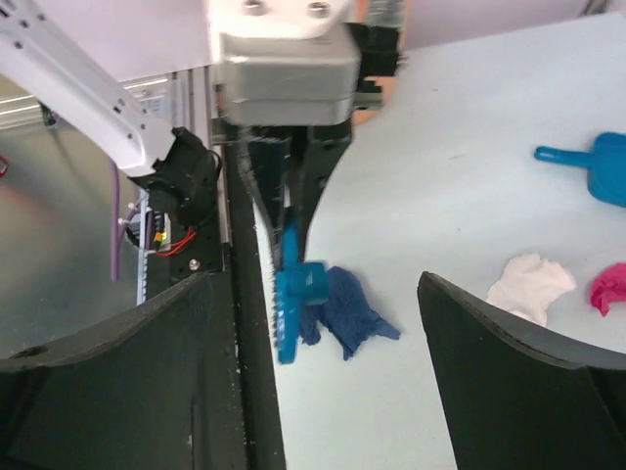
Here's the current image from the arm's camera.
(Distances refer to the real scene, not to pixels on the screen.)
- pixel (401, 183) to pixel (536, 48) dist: 15.0 inches.
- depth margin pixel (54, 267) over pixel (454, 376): 17.4 inches.
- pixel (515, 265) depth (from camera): 19.0 inches.
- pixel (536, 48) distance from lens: 26.3 inches.
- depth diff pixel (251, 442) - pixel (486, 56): -9.5 inches.
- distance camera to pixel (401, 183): 22.2 inches.
